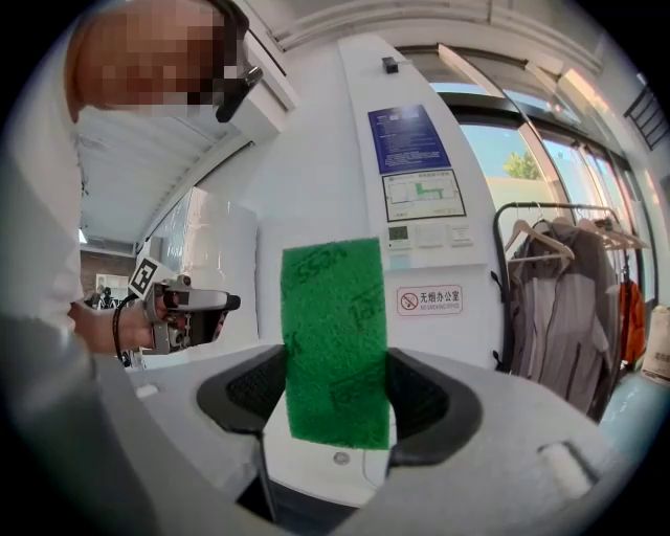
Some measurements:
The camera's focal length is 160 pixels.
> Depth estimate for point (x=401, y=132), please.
23.0in
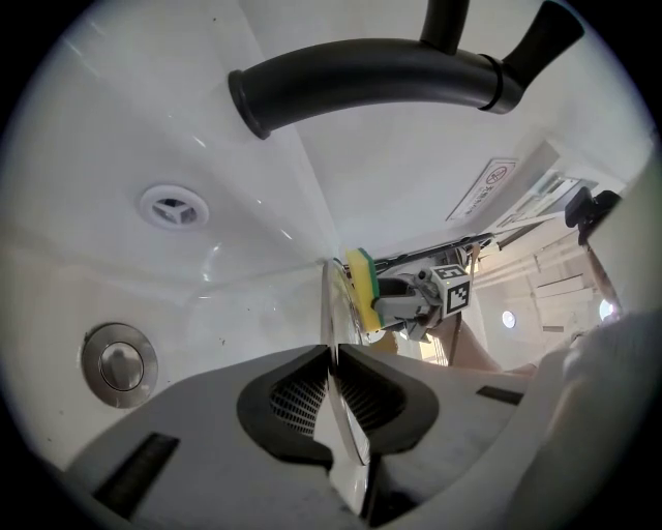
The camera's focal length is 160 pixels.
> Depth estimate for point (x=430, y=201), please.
12.7in
